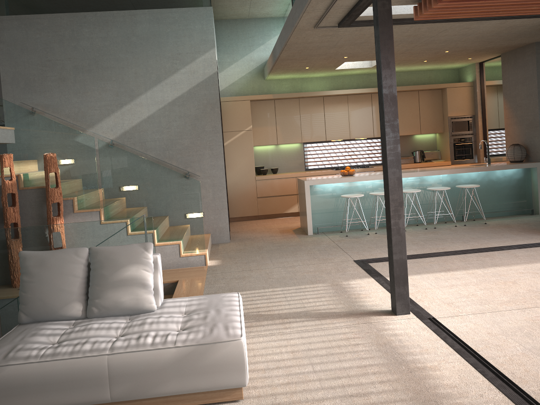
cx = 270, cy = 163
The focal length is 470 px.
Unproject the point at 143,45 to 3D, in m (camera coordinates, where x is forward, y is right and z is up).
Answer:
(7.34, -1.99, 1.85)

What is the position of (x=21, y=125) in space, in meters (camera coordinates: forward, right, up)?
(5.94, -3.16, 0.48)

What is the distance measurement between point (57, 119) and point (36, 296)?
15.2 ft

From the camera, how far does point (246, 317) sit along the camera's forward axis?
417 centimetres

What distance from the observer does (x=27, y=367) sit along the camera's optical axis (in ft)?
8.63

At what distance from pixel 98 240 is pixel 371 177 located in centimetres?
491

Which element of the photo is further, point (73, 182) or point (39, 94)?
point (39, 94)

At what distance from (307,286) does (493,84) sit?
7352 mm

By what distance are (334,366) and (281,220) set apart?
6226 mm

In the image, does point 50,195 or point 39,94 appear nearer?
point 50,195

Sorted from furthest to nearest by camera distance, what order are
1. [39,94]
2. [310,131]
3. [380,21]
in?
1. [310,131]
2. [39,94]
3. [380,21]

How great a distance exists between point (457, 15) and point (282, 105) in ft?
17.1

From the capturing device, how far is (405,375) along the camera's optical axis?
9.69ft

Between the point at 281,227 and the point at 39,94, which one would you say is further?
the point at 281,227

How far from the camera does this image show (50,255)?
333 centimetres

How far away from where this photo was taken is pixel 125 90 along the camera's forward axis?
289 inches

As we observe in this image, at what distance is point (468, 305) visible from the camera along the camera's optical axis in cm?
412

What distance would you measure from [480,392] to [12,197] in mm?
5448

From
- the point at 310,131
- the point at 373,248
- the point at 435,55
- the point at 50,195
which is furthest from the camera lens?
the point at 310,131

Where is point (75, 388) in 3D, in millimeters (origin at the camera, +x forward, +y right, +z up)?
(2650, -1105, -1279)

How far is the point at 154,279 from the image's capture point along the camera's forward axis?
349cm

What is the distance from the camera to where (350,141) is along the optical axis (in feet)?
34.6

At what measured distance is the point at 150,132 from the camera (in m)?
7.39
